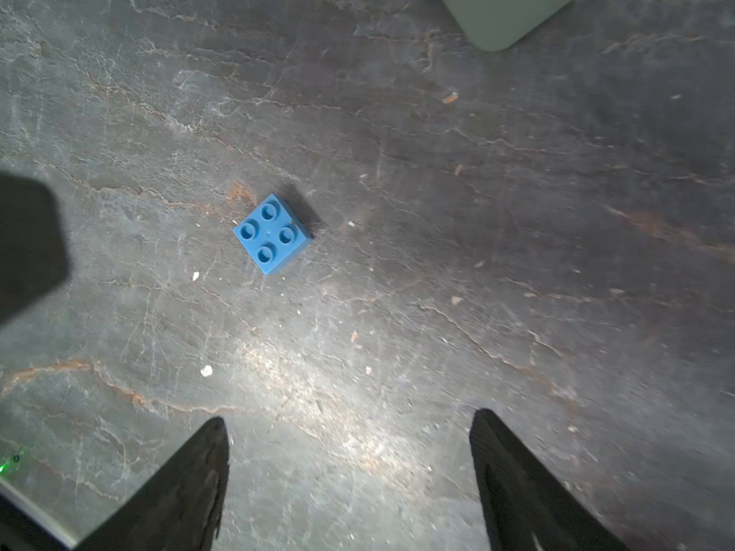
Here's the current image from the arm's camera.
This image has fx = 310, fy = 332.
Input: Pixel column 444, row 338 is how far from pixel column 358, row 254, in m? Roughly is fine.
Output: 0.07
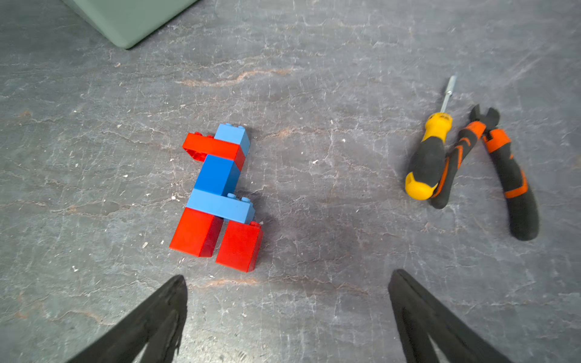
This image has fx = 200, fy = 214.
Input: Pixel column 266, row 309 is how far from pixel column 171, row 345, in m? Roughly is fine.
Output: 0.14
